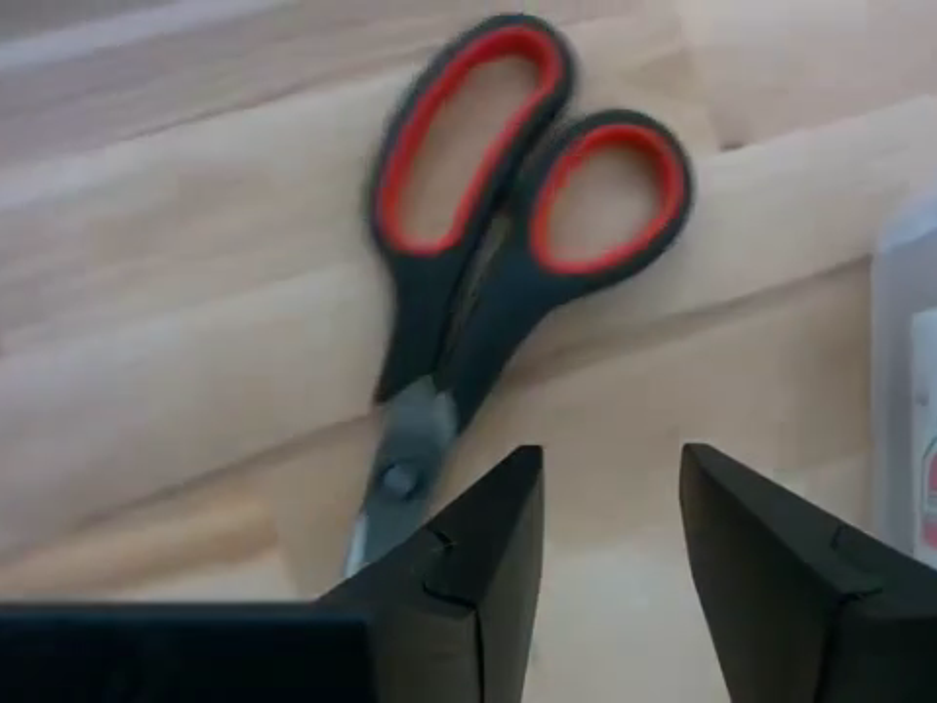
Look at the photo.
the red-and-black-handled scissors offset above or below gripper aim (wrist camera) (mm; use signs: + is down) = -11
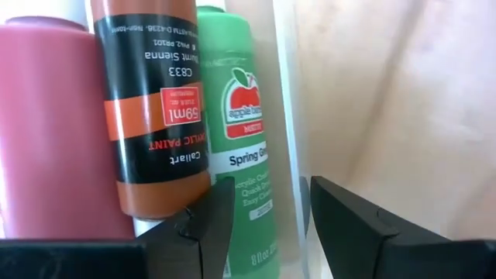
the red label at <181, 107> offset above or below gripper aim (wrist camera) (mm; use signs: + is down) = -36
